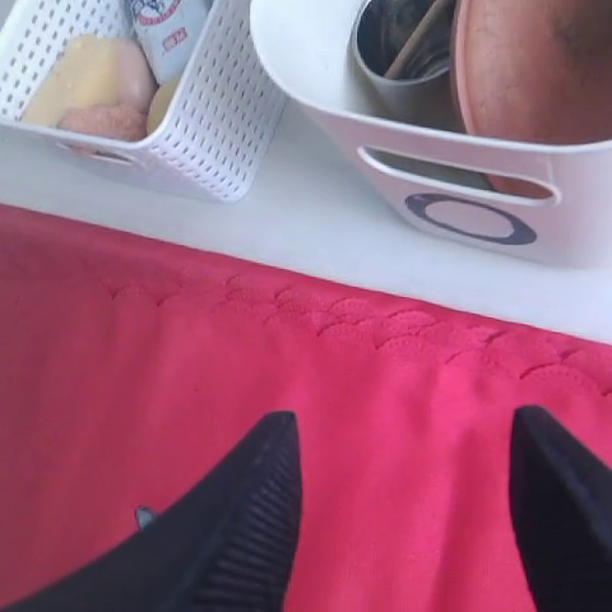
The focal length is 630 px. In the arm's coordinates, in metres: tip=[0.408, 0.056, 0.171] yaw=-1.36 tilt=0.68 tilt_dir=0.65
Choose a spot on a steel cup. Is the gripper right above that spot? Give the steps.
Steel cup: pixel (407, 58)
Where the gripper would land: (522, 450)
Offset right in the picture: about -0.039 m
Offset up in the picture: about 0.175 m
Picture right, in the arm's axes = (cos(yaw), sin(yaw)) = (cos(-1.36), sin(-1.36)) = (0.209, -0.978)
Picture up, in the arm's axes = (-sin(yaw), cos(yaw)) = (0.978, 0.209)
Move = offset right * picture right + offset up * picture up = -0.039 * (0.209, -0.978) + 0.175 * (0.978, 0.209) = (0.163, 0.075) m
Target = tip + move = (0.408, 0.056) + (0.163, 0.075) = (0.571, 0.131) m
Length of the move = sqrt(0.163^2 + 0.075^2) = 0.179 m
Lined up (within 0.02 m)? 0.179 >= 0.02, so no
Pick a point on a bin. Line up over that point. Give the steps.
Bin: pixel (604, 217)
Where the gripper would land: (522, 450)
Offset right in the picture: about 0.042 m
Offset up in the picture: about 0.085 m
Picture right, in the arm's axes = (cos(yaw), sin(yaw)) = (cos(-1.36), sin(-1.36)) = (0.209, -0.978)
Picture up, in the arm's axes = (-sin(yaw), cos(yaw)) = (0.978, 0.209)
Move = offset right * picture right + offset up * picture up = 0.042 * (0.209, -0.978) + 0.085 * (0.978, 0.209) = (0.092, -0.023) m
Target = tip + move = (0.408, 0.056) + (0.092, -0.023) = (0.500, 0.033) m
Length of the move = sqrt(0.092^2 + (-0.023)^2) = 0.095 m
Lined up already (within 0.02 m)? 0.095 >= 0.02, so no
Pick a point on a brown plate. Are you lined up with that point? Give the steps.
Brown plate: pixel (576, 63)
Where the gripper would land: (522, 450)
Offset right in the picture: about 0.034 m
Offset up in the picture: about 0.165 m
Picture right, in the arm's axes = (cos(yaw), sin(yaw)) = (cos(-1.36), sin(-1.36)) = (0.209, -0.978)
Picture up, in the arm's axes = (-sin(yaw), cos(yaw)) = (0.978, 0.209)
Move = offset right * picture right + offset up * picture up = 0.034 * (0.209, -0.978) + 0.165 * (0.978, 0.209) = (0.168, 0.001) m
Target = tip + move = (0.408, 0.056) + (0.168, 0.001) = (0.576, 0.057) m
Length of the move = sqrt(0.168^2 + 0.001^2) = 0.168 m
Lined up (within 0.02 m)? 0.168 >= 0.02, so no
